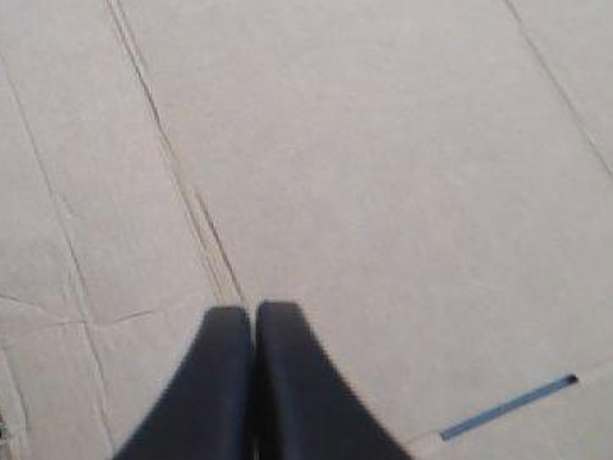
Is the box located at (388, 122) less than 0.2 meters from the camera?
no

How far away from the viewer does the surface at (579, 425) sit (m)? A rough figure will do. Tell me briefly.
Measured from the camera, the surface at (579, 425) is 0.34 meters away.

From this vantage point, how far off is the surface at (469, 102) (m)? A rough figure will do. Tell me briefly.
Seen from the camera, the surface at (469, 102) lies at a depth of 0.38 meters.

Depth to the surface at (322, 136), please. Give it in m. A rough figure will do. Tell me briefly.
The distance between the lens and the surface at (322, 136) is 0.37 meters.

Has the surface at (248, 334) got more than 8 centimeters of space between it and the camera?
yes

